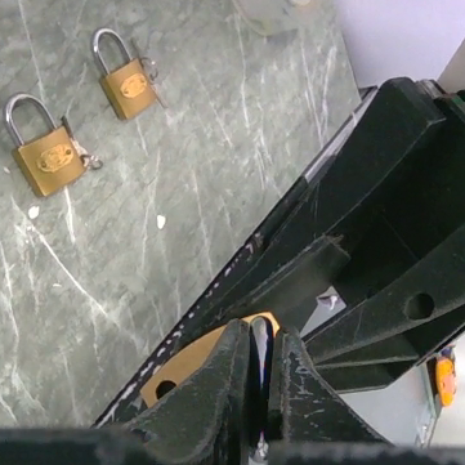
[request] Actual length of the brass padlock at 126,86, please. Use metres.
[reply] 0.06
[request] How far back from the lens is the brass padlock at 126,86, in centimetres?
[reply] 38
